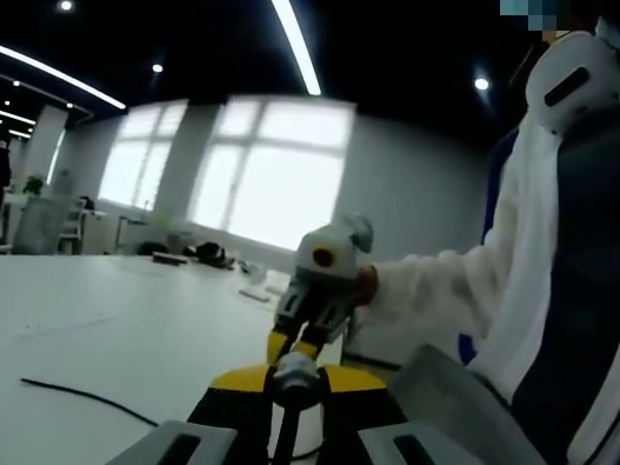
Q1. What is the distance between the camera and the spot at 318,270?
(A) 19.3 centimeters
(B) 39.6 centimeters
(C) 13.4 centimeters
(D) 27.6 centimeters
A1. (D) 27.6 centimeters

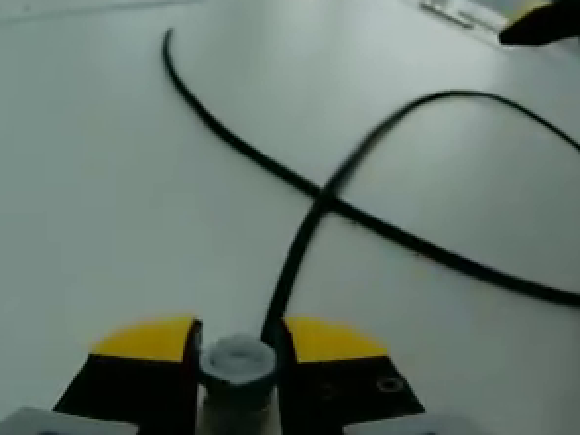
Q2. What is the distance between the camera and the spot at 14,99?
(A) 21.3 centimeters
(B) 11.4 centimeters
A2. (A) 21.3 centimeters

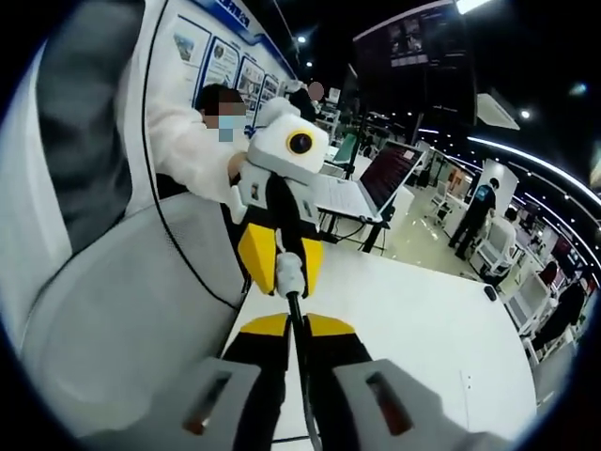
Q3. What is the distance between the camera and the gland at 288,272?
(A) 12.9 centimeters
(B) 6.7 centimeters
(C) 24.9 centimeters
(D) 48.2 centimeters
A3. (A) 12.9 centimeters

